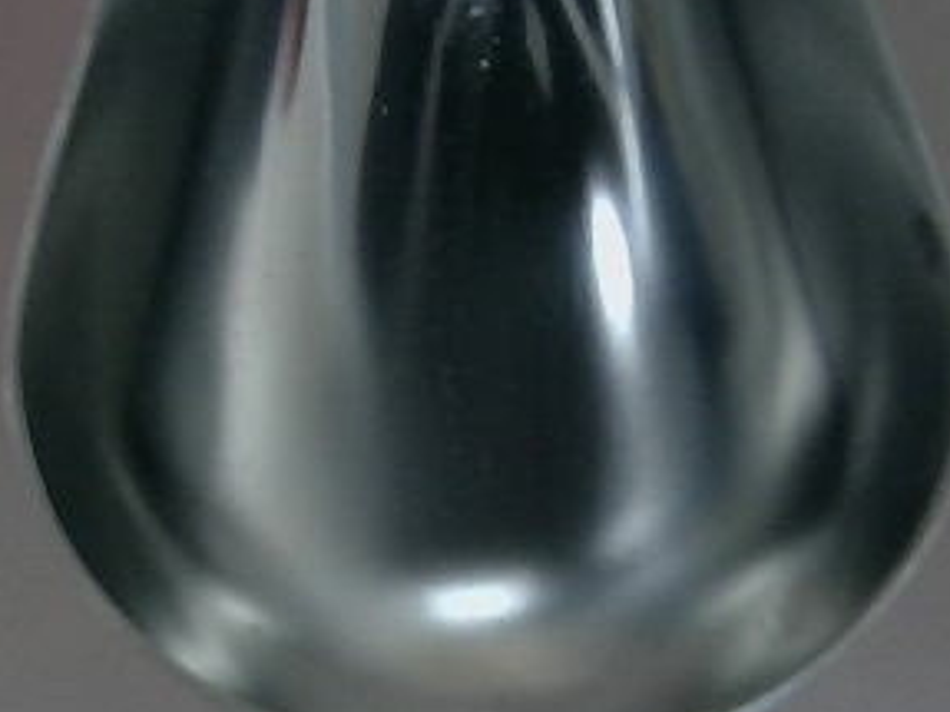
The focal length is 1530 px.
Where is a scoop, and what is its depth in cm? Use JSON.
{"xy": [488, 352], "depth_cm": 11.8}
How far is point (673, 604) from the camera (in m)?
0.12
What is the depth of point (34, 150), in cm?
35.8
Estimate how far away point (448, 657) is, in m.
0.12
